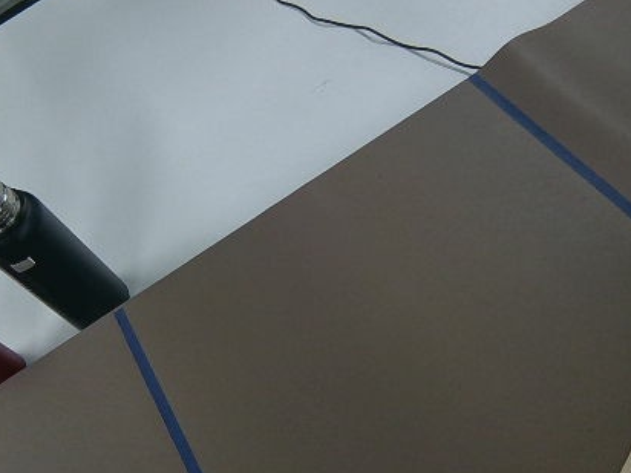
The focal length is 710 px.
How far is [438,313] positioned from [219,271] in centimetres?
20.2

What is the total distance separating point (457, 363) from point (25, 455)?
0.369 m

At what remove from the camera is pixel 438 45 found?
867 millimetres

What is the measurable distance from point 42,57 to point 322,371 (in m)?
0.738

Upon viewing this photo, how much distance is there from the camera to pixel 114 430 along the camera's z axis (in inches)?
23.07

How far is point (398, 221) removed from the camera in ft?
2.048

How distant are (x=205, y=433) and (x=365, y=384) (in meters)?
0.134

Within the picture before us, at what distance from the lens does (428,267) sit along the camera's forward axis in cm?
59.3

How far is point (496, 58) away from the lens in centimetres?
69.1

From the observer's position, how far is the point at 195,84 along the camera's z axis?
0.939 m

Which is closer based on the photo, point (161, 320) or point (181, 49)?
point (161, 320)

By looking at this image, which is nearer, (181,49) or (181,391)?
(181,391)

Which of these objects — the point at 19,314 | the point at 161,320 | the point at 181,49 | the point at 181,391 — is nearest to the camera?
the point at 181,391

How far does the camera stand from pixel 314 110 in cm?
86.1

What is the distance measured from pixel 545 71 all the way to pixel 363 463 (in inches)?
15.54

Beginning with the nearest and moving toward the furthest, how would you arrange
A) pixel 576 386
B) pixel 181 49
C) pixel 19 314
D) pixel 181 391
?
pixel 576 386, pixel 181 391, pixel 19 314, pixel 181 49

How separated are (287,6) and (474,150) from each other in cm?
44.5

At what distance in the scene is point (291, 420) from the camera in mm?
553

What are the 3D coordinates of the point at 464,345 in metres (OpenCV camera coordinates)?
(0.115, 0.084, 0.550)

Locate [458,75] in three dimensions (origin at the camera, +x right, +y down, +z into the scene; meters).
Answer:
(0.165, -0.186, 0.834)

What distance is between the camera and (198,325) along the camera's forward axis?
619 millimetres

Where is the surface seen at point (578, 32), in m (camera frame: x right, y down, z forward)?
(0.248, -0.192, 0.684)
